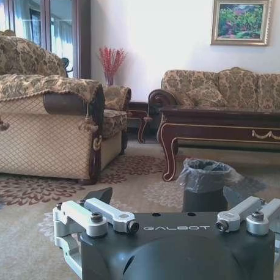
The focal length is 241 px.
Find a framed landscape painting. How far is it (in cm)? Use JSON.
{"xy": [241, 19], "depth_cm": 329.3}
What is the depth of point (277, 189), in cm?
158.5
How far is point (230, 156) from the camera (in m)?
2.470
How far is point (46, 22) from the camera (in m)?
3.168
